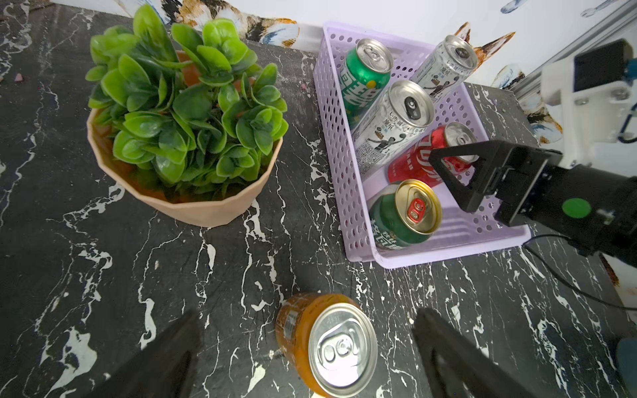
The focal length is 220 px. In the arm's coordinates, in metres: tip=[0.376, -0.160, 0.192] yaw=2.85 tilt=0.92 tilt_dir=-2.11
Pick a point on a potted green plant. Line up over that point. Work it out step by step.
Potted green plant: at (186, 114)
Spot straight below the gripper: (262, 306)
Gap right in the image ~ -0.075 m
Gap up in the image ~ 0.112 m
Image right, in the arm's axes = (cos(yaw), sin(yaw)) = (cos(2.85), sin(2.85)) = (-0.958, 0.287)
Image up, in the arm's axes = (-sin(yaw), cos(yaw)) = (-0.287, -0.958)
Move = gap right * image right + gap up * image up = -0.075 * (-0.958, 0.287) + 0.112 * (-0.287, -0.958) = (0.040, -0.129) m
Goal = tip + move = (0.376, -0.160) + (0.040, -0.129) = (0.416, -0.289) m
Distance to move = sqrt(0.040**2 + (-0.129)**2) = 0.135 m
Lined up before the move (within 0.02 m)? 0.135 >= 0.02, so no
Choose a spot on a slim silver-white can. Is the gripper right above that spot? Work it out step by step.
Slim silver-white can: at (389, 127)
Spot straight below the gripper: (262, 306)
Gap right in the image ~ 0.098 m
Gap up in the image ~ 0.157 m
Image right, in the arm's axes = (cos(yaw), sin(yaw)) = (cos(2.85), sin(2.85)) = (-0.958, 0.287)
Image up, in the arm's axes = (-sin(yaw), cos(yaw)) = (-0.287, -0.958)
Move = gap right * image right + gap up * image up = 0.098 * (-0.958, 0.287) + 0.157 * (-0.287, -0.958) = (-0.139, -0.122) m
Goal = tip + move = (0.376, -0.160) + (-0.139, -0.122) = (0.237, -0.282) m
Distance to move = sqrt((-0.139)**2 + (-0.122)**2) = 0.185 m
Lined up (within 0.02 m)? 0.185 >= 0.02, so no
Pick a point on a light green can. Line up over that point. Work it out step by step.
Light green can: at (365, 75)
Spot straight below the gripper: (262, 306)
Gap right in the image ~ 0.094 m
Gap up in the image ~ 0.251 m
Image right, in the arm's axes = (cos(yaw), sin(yaw)) = (cos(2.85), sin(2.85)) = (-0.958, 0.287)
Image up, in the arm's axes = (-sin(yaw), cos(yaw)) = (-0.287, -0.958)
Move = gap right * image right + gap up * image up = 0.094 * (-0.958, 0.287) + 0.251 * (-0.287, -0.958) = (-0.162, -0.213) m
Goal = tip + move = (0.376, -0.160) + (-0.162, -0.213) = (0.214, -0.373) m
Distance to move = sqrt((-0.162)**2 + (-0.213)**2) = 0.268 m
Lined up before the move (within 0.02 m)? 0.268 >= 0.02, so no
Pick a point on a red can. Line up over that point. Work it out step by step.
Red can: at (420, 158)
Spot straight below the gripper: (262, 306)
Gap right in the image ~ 0.186 m
Gap up in the image ~ 0.170 m
Image right, in the arm's axes = (cos(yaw), sin(yaw)) = (cos(2.85), sin(2.85)) = (-0.958, 0.287)
Image up, in the arm's axes = (-sin(yaw), cos(yaw)) = (-0.287, -0.958)
Move = gap right * image right + gap up * image up = 0.186 * (-0.958, 0.287) + 0.170 * (-0.287, -0.958) = (-0.227, -0.109) m
Goal = tip + move = (0.376, -0.160) + (-0.227, -0.109) = (0.149, -0.269) m
Distance to move = sqrt((-0.227)**2 + (-0.109)**2) = 0.252 m
Lined up before the move (within 0.02 m)? 0.252 >= 0.02, so no
